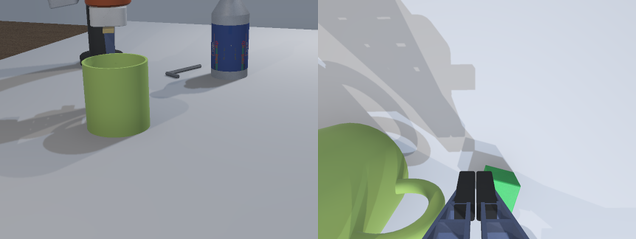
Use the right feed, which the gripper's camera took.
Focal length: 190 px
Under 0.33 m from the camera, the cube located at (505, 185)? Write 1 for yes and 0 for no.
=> 1
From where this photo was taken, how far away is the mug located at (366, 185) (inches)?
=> 4.0 in
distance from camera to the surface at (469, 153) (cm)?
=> 15.6 cm
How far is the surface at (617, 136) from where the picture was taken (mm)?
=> 157 mm
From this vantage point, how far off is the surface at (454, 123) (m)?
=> 0.151 m
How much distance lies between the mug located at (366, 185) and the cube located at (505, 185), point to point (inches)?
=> 3.4 in
